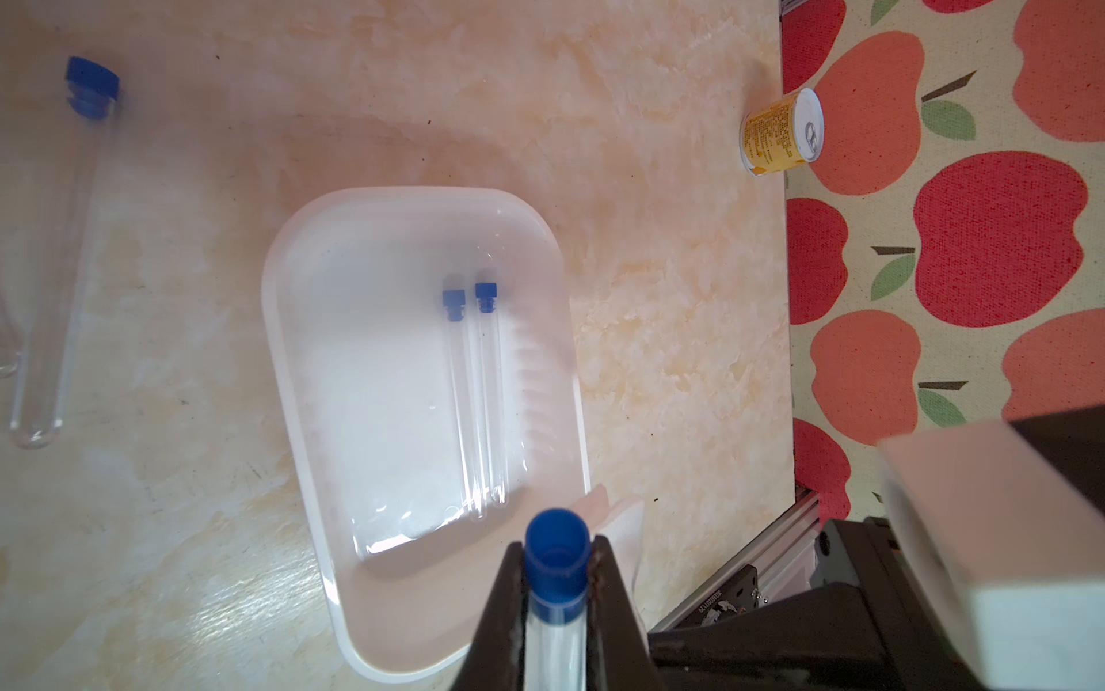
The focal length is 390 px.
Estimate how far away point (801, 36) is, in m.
0.573
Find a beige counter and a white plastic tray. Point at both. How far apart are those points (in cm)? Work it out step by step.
Beige counter: pixel (657, 298), depth ~ 40.4 cm
White plastic tray: pixel (271, 311), depth ~ 16.6 cm
Difference in the image plane ~ 23.6 cm
Depth difference = 40.4 - 16.6 = 23.8 cm
Straight-line distance = sqrt(difference in the image plane**2 + depth difference**2) = sqrt(23.6**2 + 23.8**2) = 33.5 cm
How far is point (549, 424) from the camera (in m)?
0.288
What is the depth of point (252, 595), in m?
0.220
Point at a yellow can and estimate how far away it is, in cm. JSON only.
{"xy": [780, 131], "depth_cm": 44.0}
